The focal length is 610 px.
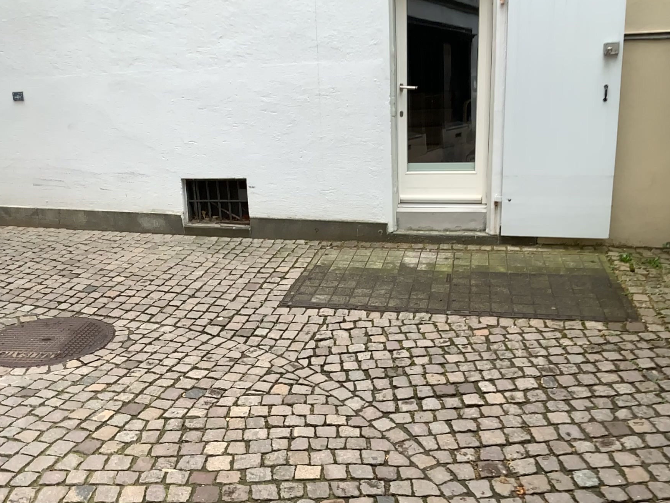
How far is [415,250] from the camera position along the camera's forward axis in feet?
15.8

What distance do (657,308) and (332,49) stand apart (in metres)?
2.98

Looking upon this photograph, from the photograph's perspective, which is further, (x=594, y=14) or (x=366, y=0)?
(x=366, y=0)

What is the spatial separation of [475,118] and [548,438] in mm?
2954

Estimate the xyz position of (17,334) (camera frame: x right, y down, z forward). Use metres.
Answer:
(-1.89, 0.50, 3.67)

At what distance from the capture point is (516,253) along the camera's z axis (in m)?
4.64

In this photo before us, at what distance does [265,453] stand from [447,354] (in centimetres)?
122

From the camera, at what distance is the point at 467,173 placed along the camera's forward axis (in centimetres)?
495

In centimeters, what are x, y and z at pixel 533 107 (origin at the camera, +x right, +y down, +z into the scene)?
(146, -106, 449)

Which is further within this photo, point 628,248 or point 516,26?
point 628,248

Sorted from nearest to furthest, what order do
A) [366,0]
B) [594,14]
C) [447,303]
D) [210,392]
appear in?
[210,392] < [447,303] < [594,14] < [366,0]

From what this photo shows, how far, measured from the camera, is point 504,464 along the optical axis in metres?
2.40

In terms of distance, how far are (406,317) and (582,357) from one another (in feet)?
3.40

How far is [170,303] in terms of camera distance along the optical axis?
414cm

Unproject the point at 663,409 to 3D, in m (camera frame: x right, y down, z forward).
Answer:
(1.43, 0.69, 2.69)

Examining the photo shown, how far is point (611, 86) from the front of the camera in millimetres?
4349

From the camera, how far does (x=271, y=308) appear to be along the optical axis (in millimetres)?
3984

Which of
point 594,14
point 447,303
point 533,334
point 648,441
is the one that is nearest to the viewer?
point 648,441

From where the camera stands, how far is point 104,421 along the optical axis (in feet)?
8.90

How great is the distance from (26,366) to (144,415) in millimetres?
941

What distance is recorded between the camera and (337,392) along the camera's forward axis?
2971mm

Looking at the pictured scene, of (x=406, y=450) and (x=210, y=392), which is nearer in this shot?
(x=406, y=450)

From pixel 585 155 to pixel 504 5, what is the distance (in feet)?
4.05
